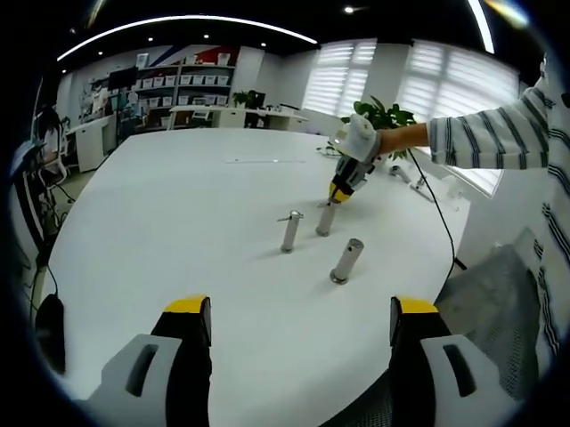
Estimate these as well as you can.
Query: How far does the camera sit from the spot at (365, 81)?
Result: Somewhere near 93.9in.
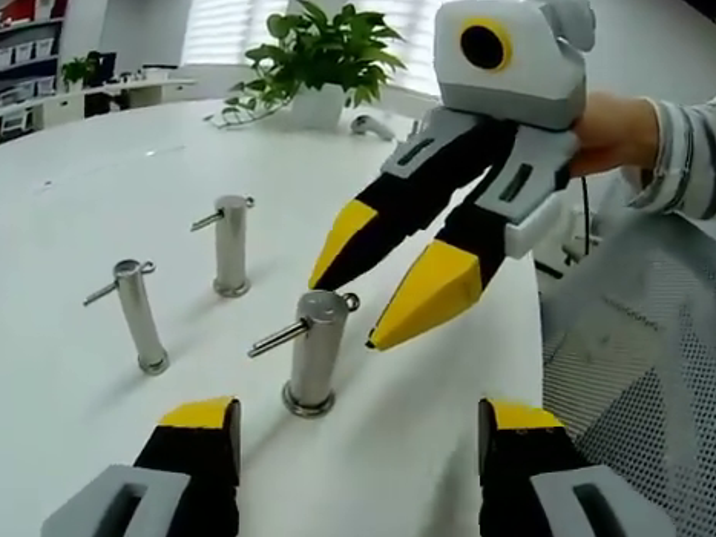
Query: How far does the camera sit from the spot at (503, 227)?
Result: Somewhere near 4.7in.
